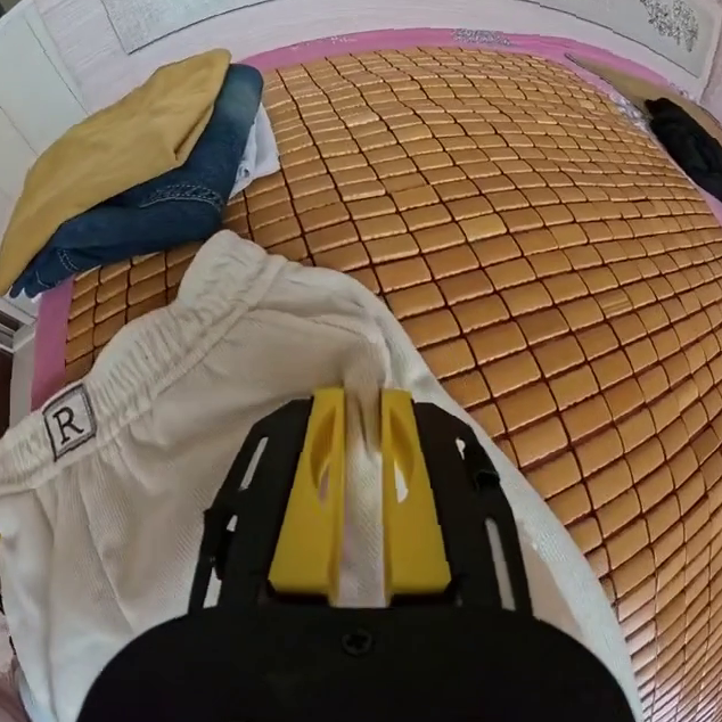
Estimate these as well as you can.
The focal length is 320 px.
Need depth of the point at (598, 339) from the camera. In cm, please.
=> Estimated at 17.8cm.
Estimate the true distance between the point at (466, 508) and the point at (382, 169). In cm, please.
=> ~25.7cm
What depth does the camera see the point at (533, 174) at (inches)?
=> Somewhere near 9.3in.
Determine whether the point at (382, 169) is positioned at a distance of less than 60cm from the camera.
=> yep
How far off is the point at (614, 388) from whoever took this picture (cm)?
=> 16.5cm, roughly.
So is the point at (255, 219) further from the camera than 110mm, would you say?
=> yep
